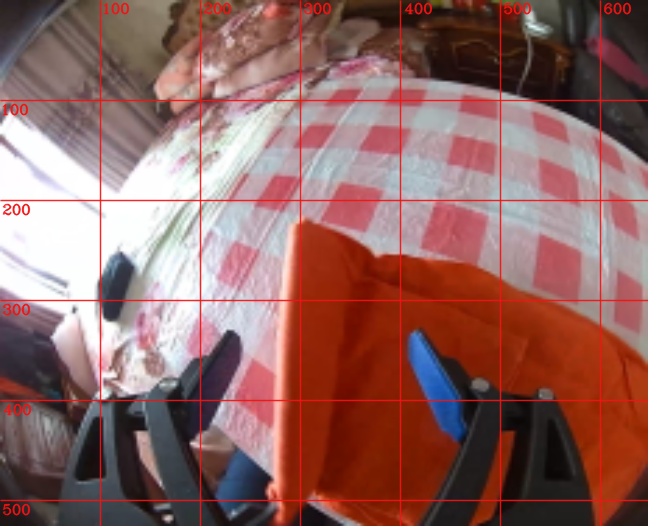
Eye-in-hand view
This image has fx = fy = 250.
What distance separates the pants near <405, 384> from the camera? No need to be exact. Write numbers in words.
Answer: One hundred sixty-six millimetres
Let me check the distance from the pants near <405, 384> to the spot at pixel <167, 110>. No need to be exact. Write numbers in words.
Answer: Two thousand three hundred ninety-eight millimetres
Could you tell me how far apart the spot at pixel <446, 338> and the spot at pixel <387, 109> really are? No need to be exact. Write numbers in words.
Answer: Three hundred sixteen millimetres
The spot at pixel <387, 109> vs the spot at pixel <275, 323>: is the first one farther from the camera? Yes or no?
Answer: Yes
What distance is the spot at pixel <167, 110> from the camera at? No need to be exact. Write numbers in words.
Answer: One thousand four hundred eighty-two millimetres
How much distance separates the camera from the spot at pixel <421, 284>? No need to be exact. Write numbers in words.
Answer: One hundred eighty-seven millimetres
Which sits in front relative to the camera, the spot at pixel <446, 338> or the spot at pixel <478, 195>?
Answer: The spot at pixel <446, 338>
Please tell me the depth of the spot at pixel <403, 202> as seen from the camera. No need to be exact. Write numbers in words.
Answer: Two hundred forty millimetres
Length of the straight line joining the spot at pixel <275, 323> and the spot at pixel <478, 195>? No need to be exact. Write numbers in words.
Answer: Two hundred forty-six millimetres
